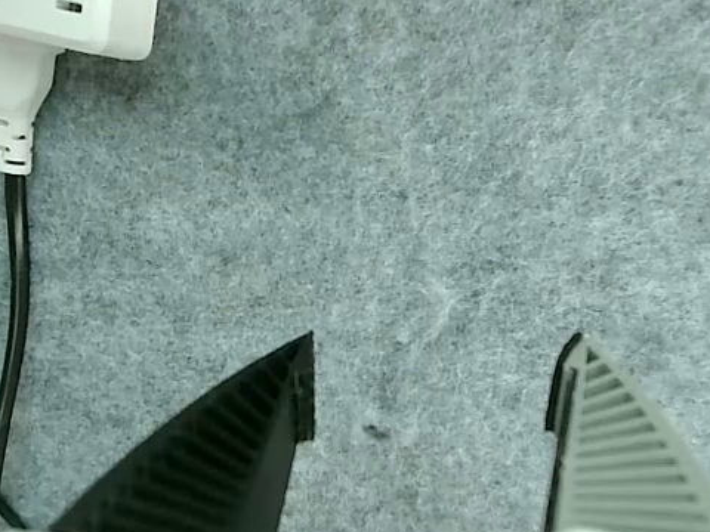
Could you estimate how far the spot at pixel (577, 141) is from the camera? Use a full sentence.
The spot at pixel (577, 141) has a depth from the camera of 0.168 meters.
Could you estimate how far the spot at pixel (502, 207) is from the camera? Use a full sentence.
The spot at pixel (502, 207) has a depth from the camera of 0.174 meters.
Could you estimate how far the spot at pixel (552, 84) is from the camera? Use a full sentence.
The spot at pixel (552, 84) has a depth from the camera of 0.164 meters.
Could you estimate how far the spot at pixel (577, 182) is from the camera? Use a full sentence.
The spot at pixel (577, 182) has a depth from the camera of 0.171 meters.
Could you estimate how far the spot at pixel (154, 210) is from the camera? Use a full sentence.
The spot at pixel (154, 210) has a depth from the camera of 0.177 meters.
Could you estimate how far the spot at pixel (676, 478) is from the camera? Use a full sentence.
The spot at pixel (676, 478) has a depth from the camera of 0.091 meters.
